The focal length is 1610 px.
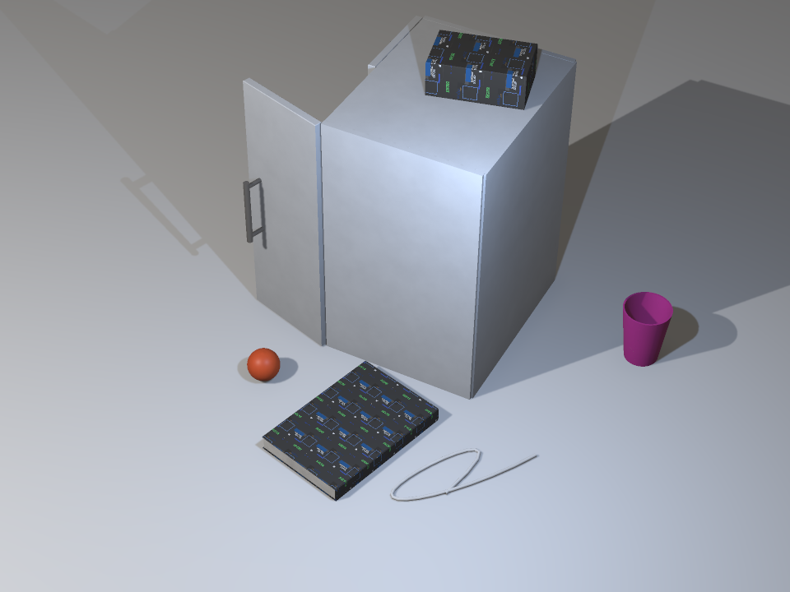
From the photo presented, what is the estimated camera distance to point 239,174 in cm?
319.1

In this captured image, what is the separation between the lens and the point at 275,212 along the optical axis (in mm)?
2719

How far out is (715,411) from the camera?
271.8 centimetres

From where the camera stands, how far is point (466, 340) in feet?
8.69

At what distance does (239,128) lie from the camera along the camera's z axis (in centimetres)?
330.6

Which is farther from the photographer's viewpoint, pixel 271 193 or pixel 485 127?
pixel 271 193

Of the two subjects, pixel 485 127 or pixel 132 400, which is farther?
pixel 132 400

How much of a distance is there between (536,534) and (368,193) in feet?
1.96

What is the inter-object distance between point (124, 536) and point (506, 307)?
74.3 centimetres

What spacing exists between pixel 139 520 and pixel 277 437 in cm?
26.2

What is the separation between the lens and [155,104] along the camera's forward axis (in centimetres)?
336.8

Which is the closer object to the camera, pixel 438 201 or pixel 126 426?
pixel 438 201

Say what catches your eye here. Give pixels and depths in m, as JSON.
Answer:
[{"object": "cup", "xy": [644, 326], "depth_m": 2.718}]

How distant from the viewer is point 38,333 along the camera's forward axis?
9.335 ft

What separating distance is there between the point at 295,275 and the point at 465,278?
0.35m

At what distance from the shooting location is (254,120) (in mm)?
2627

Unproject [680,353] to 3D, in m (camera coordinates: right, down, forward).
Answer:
(0.501, 0.100, 2.823)

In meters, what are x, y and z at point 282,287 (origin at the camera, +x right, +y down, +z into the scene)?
(-0.197, -0.015, 2.823)
